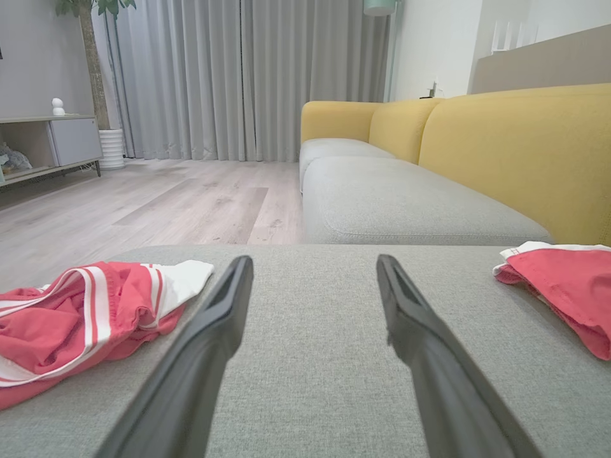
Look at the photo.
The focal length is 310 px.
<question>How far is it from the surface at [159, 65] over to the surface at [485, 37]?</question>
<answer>Approx. 319 cm.</answer>
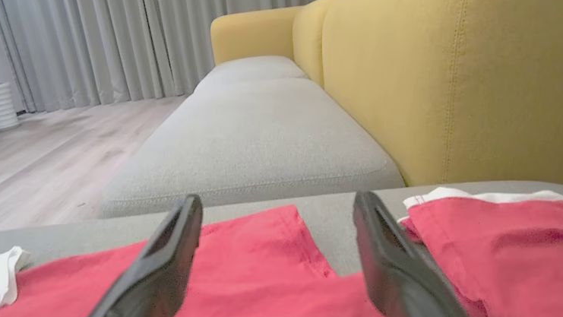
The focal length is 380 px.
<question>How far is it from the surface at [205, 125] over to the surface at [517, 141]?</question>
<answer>Approx. 66 cm.</answer>
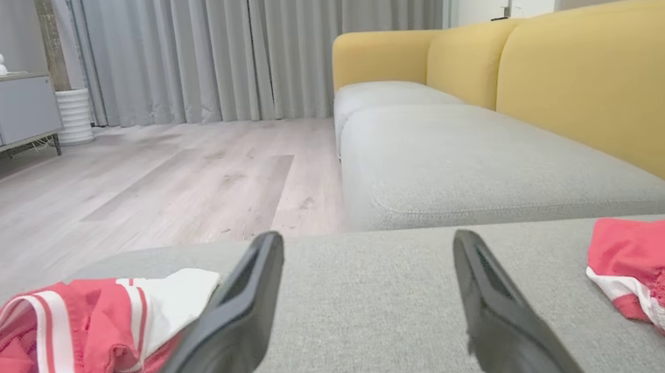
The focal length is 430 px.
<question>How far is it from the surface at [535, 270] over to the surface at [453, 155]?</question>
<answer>Approx. 51 cm.</answer>
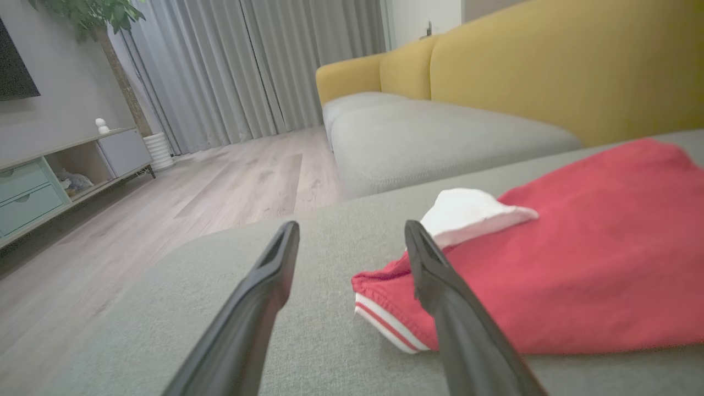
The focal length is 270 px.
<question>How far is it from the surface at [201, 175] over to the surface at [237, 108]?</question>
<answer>Approx. 147 cm.</answer>
